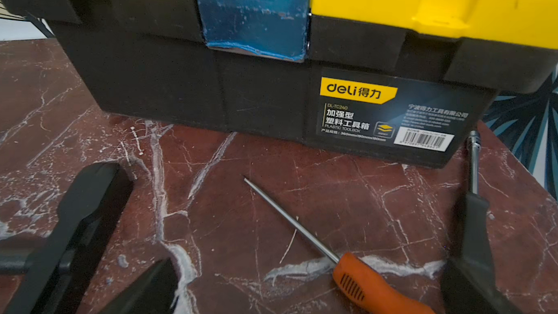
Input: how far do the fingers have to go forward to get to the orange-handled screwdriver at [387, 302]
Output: The orange-handled screwdriver at [387, 302] is 3.4 centimetres ahead.
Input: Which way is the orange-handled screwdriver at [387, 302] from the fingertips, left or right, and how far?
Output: Close to 4.6 centimetres right.
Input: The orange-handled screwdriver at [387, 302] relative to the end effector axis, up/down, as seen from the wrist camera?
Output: Go 7.2 centimetres down.
